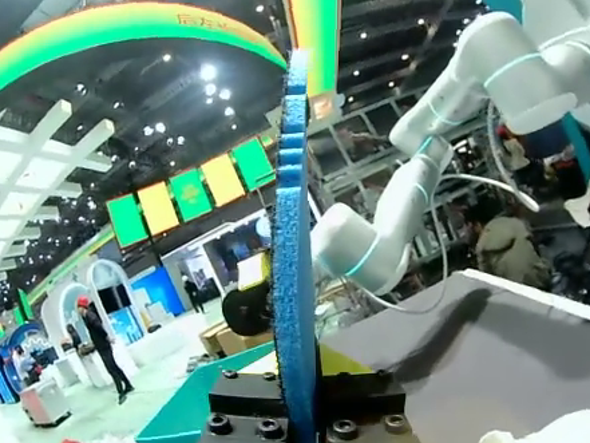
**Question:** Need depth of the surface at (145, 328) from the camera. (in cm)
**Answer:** 571 centimetres

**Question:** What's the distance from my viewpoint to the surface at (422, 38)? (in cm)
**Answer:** 575 centimetres

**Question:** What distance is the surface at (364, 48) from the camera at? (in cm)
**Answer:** 591 centimetres

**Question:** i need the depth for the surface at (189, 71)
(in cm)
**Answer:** 484 centimetres

